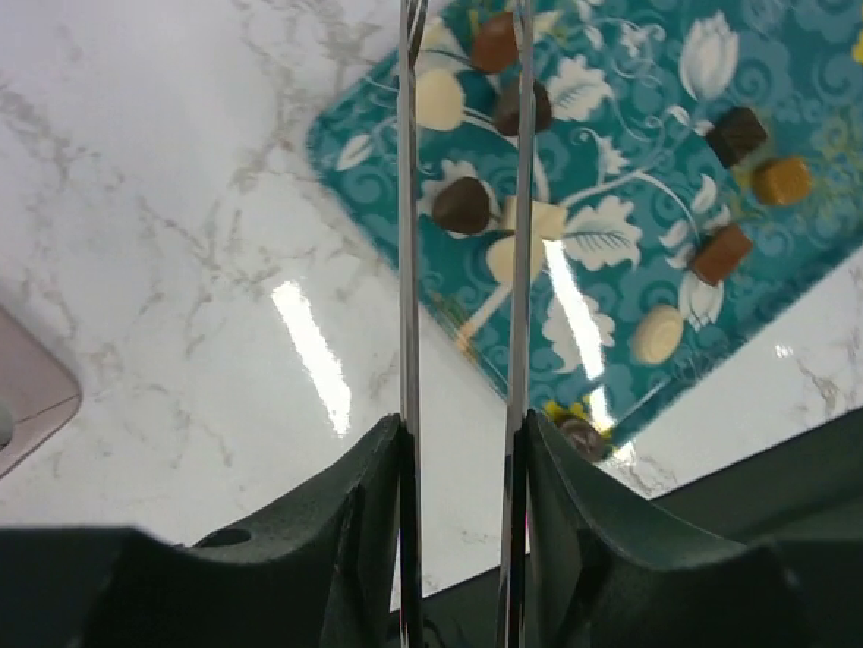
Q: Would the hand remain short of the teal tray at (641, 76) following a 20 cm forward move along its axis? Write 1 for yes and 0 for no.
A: 1
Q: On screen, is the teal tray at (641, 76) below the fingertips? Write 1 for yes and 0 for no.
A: 0.
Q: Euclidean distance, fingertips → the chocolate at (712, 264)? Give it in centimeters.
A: I'd put it at 25.8 cm.
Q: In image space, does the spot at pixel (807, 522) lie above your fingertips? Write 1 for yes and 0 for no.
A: 0.
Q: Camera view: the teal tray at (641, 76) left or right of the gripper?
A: Right, as far as I can tell.
